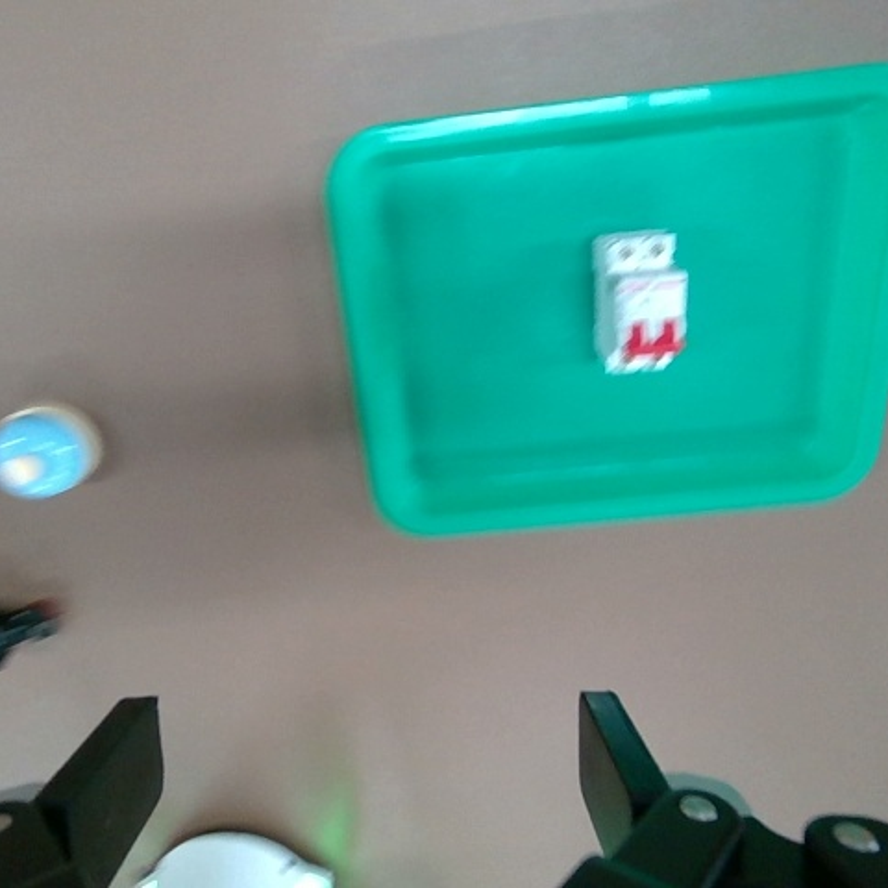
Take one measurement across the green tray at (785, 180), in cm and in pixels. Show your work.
Physical size ≈ 26.3 cm
Edges: (622, 97), (673, 513)
Apparent size = √((673 − 622)² + (513 − 97)²) = 419 px
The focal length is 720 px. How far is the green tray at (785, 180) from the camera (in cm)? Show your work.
Depth = focal length × physical size ÷ apparent size = 720 × 26.3 ÷ 419 = 45.2 cm
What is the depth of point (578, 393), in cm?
47.7
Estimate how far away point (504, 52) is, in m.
0.40
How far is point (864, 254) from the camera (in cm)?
42.8
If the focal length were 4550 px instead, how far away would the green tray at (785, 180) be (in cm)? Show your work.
Depth = focal length × physical size ÷ apparent size = 4550 × 26.3 ÷ 419 = 285.6 cm
